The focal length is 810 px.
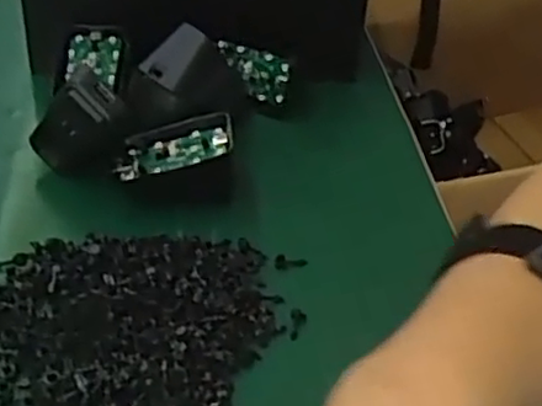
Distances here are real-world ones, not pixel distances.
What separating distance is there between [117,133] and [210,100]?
70mm

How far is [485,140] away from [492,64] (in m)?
0.11

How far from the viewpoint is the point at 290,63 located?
52.4 cm

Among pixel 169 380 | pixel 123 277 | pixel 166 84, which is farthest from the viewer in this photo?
pixel 166 84

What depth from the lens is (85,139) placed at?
446 millimetres

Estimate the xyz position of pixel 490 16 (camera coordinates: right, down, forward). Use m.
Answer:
(0.281, -0.239, 1.011)

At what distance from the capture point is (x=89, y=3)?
52.0 centimetres

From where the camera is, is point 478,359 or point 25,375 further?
point 25,375

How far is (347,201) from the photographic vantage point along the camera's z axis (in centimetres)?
52.0

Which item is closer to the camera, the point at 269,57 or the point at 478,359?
the point at 478,359

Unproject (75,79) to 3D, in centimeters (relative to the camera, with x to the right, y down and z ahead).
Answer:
(-10.1, -6.4, 42.7)

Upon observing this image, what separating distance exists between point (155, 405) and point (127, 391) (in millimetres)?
14

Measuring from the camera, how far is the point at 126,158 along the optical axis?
0.45m

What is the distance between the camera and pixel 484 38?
102.8 cm

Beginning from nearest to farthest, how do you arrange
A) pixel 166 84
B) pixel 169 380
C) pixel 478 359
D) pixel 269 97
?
1. pixel 478 359
2. pixel 169 380
3. pixel 166 84
4. pixel 269 97

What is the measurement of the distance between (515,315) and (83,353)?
0.632 ft

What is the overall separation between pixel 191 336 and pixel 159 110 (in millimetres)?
149

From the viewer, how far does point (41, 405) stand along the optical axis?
0.34m

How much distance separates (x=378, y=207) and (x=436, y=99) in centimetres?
57.4

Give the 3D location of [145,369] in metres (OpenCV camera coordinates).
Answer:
(-0.054, 0.072, 0.354)

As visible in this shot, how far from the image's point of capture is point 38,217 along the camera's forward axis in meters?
0.47

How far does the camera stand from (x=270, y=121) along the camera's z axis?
1.731 feet

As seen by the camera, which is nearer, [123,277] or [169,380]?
[169,380]
